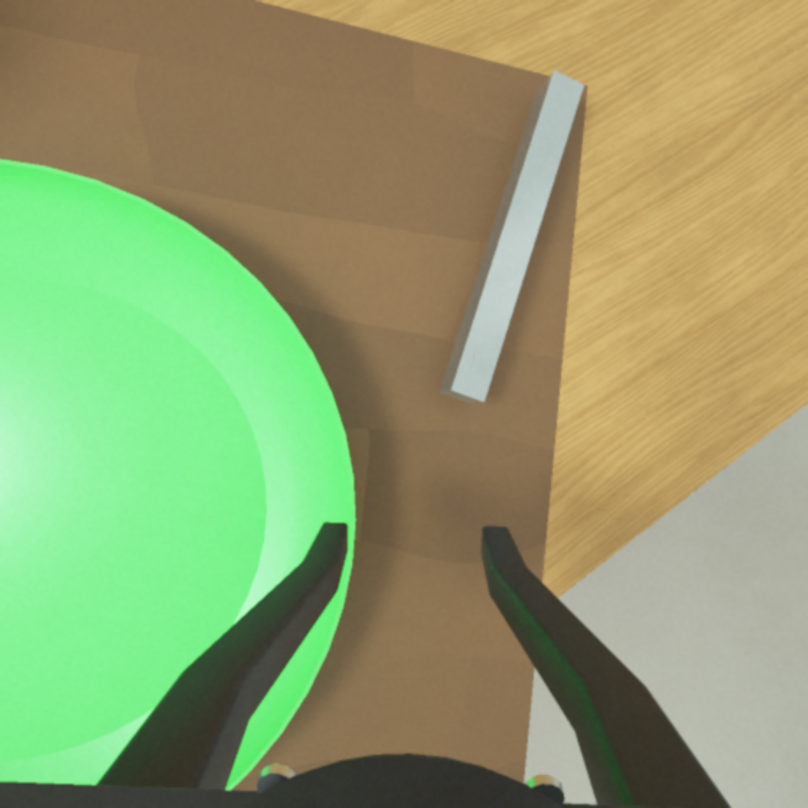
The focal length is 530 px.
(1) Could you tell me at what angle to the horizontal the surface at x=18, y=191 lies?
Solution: Approx. 48 degrees.
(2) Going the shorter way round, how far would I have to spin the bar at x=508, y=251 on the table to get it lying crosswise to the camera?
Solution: Approx. 71 degrees.
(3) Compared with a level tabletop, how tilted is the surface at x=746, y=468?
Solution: Approx. 90 degrees.
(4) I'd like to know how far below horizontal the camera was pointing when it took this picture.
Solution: Approx. 78 degrees.
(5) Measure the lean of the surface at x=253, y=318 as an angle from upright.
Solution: Approx. 51 degrees.
